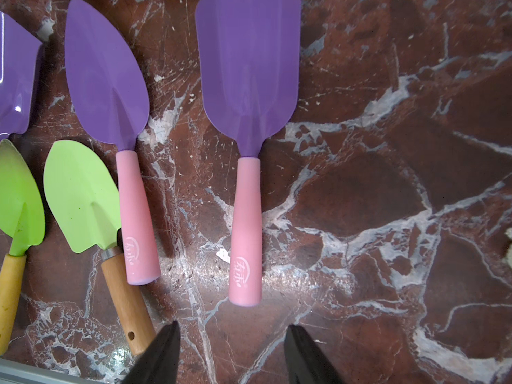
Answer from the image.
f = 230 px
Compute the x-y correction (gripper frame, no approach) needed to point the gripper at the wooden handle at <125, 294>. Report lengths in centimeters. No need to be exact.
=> Left by 9 cm, down by 7 cm.
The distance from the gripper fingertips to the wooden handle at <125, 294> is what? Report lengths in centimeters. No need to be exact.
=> Roughly 14 cm.
